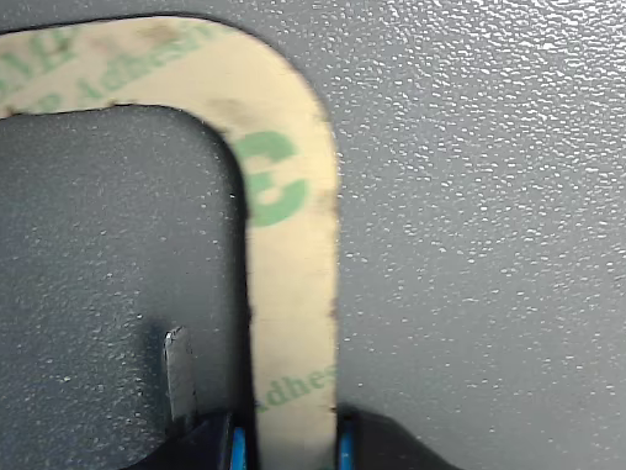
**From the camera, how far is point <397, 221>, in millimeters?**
~113mm

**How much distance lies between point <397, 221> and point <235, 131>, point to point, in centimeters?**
~2.6cm

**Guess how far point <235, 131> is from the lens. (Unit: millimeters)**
~101mm

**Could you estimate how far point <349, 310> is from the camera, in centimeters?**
~11.7cm

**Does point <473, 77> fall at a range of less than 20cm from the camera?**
yes

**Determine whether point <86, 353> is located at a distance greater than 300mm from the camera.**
no

